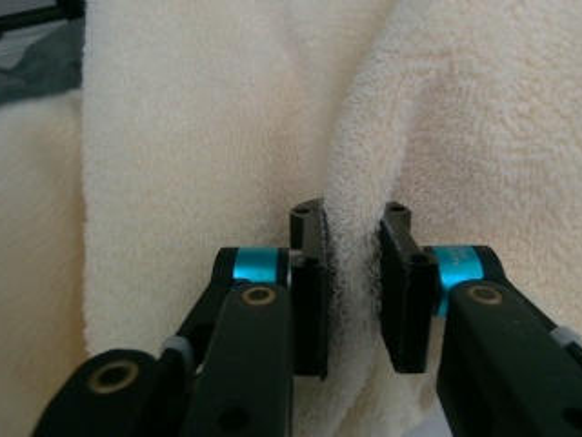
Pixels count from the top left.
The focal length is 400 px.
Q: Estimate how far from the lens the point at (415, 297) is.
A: 81 mm
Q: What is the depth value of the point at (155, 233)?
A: 145 mm
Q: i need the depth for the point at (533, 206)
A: 131 mm
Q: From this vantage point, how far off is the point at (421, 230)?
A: 137 mm
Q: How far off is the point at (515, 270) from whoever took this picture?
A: 131 mm
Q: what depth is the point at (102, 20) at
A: 178 mm
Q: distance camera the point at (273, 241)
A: 145 mm
